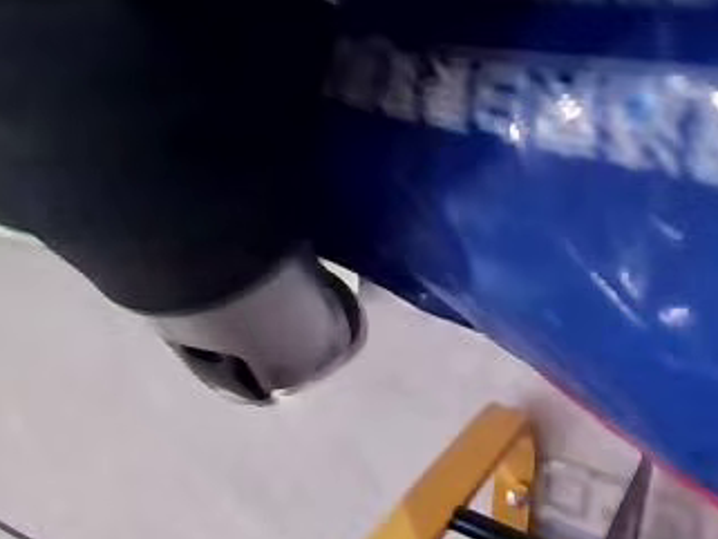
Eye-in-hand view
[request] Depth to the point at (692, 260), please.
[reply] about 0.052 metres
[request] In this picture, how far from the camera is the point at (707, 139)?
[reply] about 0.050 metres
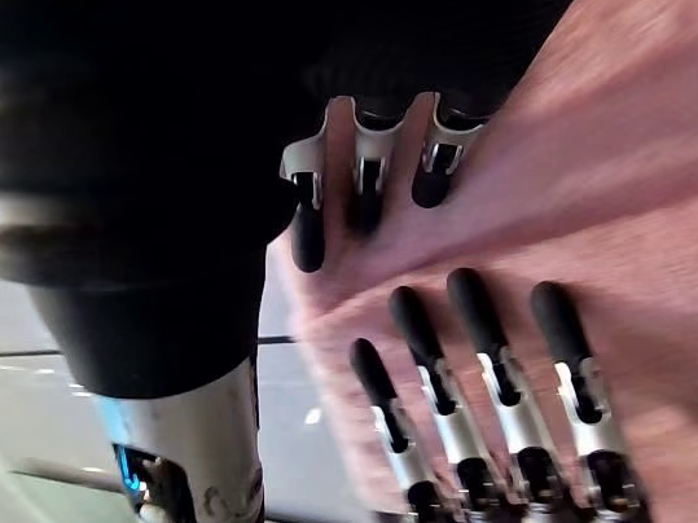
[request] Depth to the towel at (645, 181), please.
[reply] about 0.140 metres
[request] In this picture, how far from the camera is the point at (185, 445)?
[reply] about 0.091 metres
